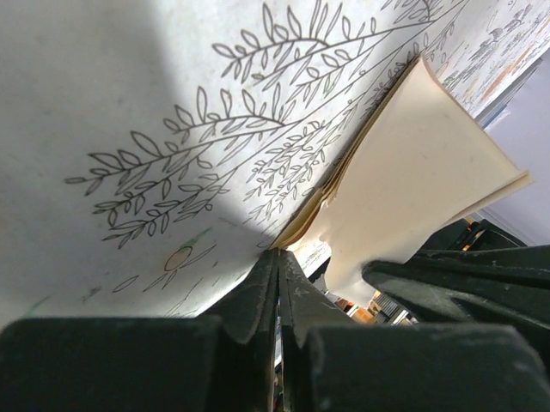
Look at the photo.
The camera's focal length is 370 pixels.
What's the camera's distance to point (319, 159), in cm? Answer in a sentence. The distance from the camera to point (319, 159) comes out to 11.9cm.
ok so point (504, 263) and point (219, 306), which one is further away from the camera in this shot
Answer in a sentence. Out of point (504, 263) and point (219, 306), the one further from the camera is point (504, 263).
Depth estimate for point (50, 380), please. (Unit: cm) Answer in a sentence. Along the camera's viewing axis, point (50, 380) is 3.1cm out.
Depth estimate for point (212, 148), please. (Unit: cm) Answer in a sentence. The camera sees point (212, 148) at a depth of 7.1cm.
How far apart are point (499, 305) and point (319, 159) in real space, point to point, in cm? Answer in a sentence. distance from point (499, 305) to point (319, 159) is roughly 8.2cm
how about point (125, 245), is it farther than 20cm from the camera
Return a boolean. false
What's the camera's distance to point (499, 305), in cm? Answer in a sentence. The range from the camera to point (499, 305) is 12.6cm.
